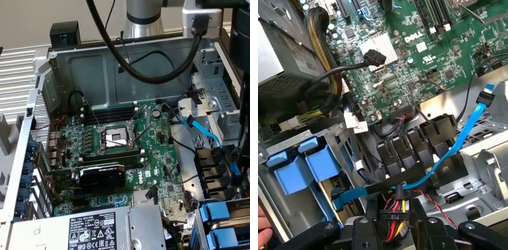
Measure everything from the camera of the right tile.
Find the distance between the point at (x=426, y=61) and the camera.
30.9 centimeters
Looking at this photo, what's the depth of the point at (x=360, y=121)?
26.4 centimeters
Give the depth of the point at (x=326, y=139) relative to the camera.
18.2 centimeters
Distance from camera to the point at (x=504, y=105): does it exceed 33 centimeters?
no
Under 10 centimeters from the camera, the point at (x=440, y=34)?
no
